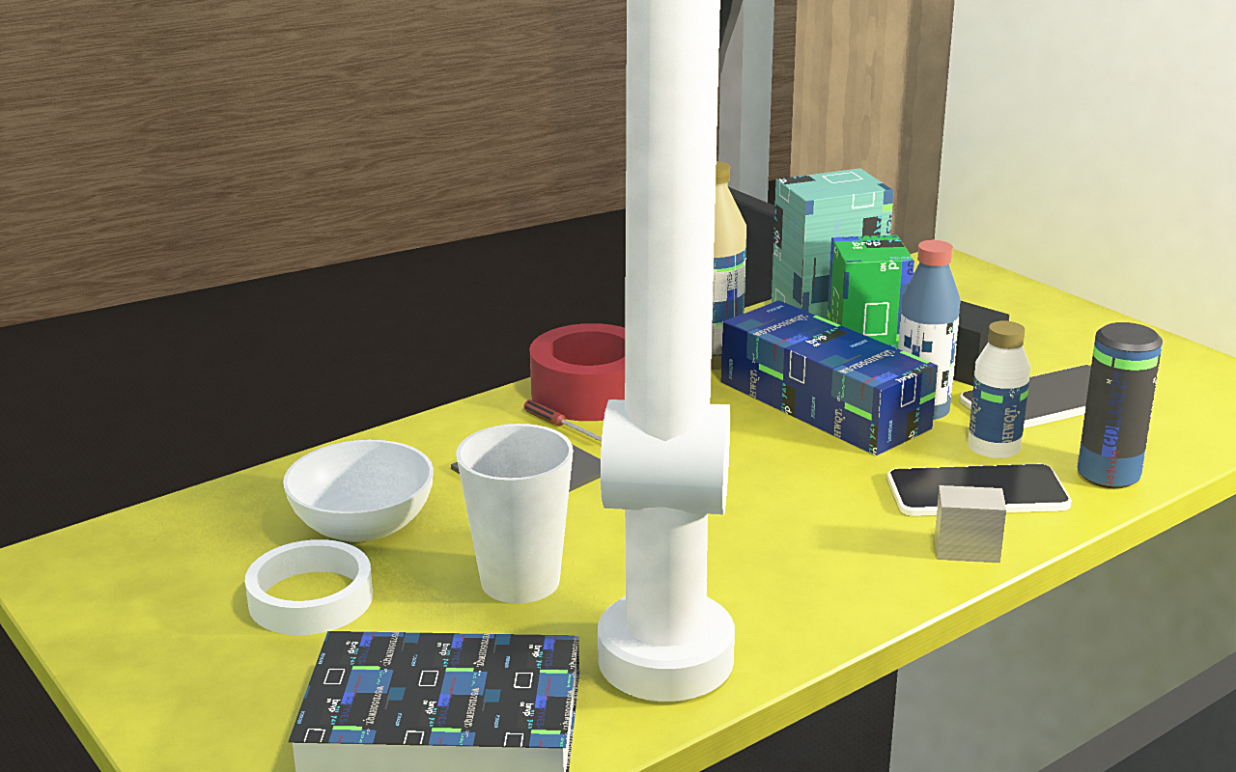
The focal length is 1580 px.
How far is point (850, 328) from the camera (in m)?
1.499
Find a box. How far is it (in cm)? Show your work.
Position in the image: (869, 285)
Opposite edges: (868, 336), (873, 235)
Span in pixels = sqrt((873 - 868)**2 + (336 - 235)**2) = 101 px
Physical span ~ 9.8 cm
Distance from the camera = focal length * physical span / span in pixels = 1580 * 9.8 / 101 = 153.3 cm
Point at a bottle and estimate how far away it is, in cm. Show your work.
Position in the image: (999, 393)
Opposite edges: (993, 456), (1008, 321)
Span in pixels = sqrt((1008 - 993)**2 + (456 - 321)**2) = 136 px
Physical span ~ 12.1 cm
Distance from the camera = focal length * physical span / span in pixels = 1580 * 12.1 / 136 = 140.6 cm
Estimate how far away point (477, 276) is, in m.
4.253
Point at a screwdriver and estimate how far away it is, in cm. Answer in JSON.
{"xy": [553, 417], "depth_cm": 144.2}
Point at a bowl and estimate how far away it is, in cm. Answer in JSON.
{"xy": [359, 488], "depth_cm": 132.6}
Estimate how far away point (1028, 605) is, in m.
1.892
